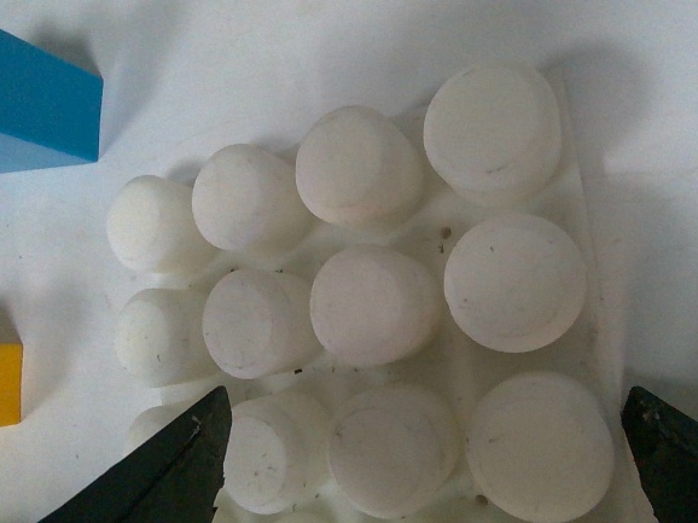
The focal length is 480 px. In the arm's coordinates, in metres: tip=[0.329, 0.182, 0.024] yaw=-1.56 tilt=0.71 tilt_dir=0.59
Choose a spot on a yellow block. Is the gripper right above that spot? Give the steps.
Yellow block: pixel (6, 355)
Spot straight below the gripper: (416, 403)
Offset right in the picture ≈ -0.179 m
Offset up in the picture ≈ 0.001 m
Picture right, in the arm's axes = (cos(yaw), sin(yaw)) = (cos(-1.56), sin(-1.56)) = (0.011, -1.000)
Picture up, in the arm's axes = (-sin(yaw), cos(yaw)) = (1.000, 0.011)
Move = offset right × picture right + offset up × picture up = -0.179 × (0.011, -1.000) + 0.001 × (1.000, 0.011) = (-0.001, 0.179) m
Target = tip + move = (0.329, 0.182) + (-0.001, 0.179) = (0.328, 0.361) m
Length of the move = √((-0.001)² + 0.179²) = 0.179 m
Lined up (within 0.02 m)? 0.179 ≥ 0.02, so no
